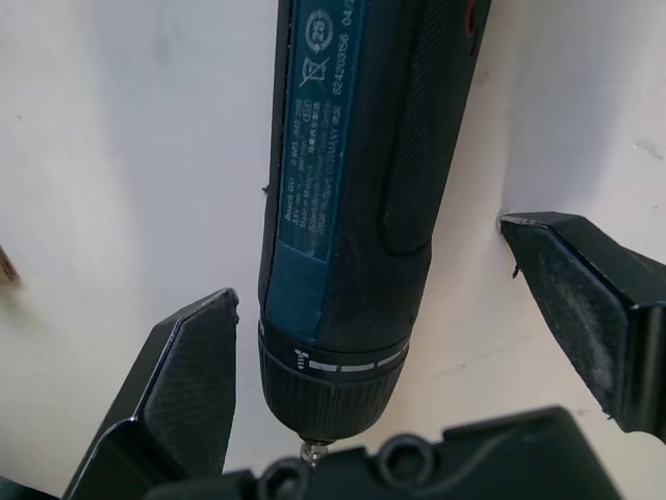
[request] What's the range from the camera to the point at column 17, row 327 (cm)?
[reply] Its depth is about 16.1 cm.
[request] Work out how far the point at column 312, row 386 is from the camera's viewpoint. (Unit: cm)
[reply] 9.5 cm.
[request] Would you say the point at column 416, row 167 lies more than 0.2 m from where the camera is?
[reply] No
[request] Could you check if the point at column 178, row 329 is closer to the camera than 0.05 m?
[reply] No
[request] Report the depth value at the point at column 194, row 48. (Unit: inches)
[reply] The camera is 3.7 in from the point at column 194, row 48.
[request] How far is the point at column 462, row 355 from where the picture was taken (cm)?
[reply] About 11.0 cm from the camera.
